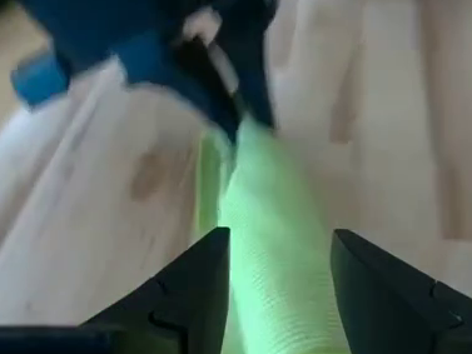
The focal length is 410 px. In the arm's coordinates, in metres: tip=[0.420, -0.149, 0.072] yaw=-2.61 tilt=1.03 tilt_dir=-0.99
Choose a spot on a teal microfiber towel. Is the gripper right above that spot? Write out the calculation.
Teal microfiber towel: at (296, 333)
Spot straight below the gripper: (291, 315)
Gap right in the picture ≈ 0.001 m
Gap up in the picture ≈ -0.006 m
Picture right, in the arm's axes = (cos(yaw), sin(yaw)) = (cos(-2.61), sin(-2.61)) = (-0.862, -0.507)
Picture up, in the arm's axes = (-sin(yaw), cos(yaw)) = (0.507, -0.862)
Move = gap right × picture right + gap up × picture up = 0.001 × (-0.862, -0.507) + (-0.006) × (0.507, -0.862) = (-0.004, 0.005) m
Goal = tip + move = (0.420, -0.149) + (-0.004, 0.005) = (0.416, -0.144) m
Length of the move = √((-0.004)² + 0.005²) = 0.006 m
Lined up (within 0.02 m)? 0.006 < 0.02, so yes
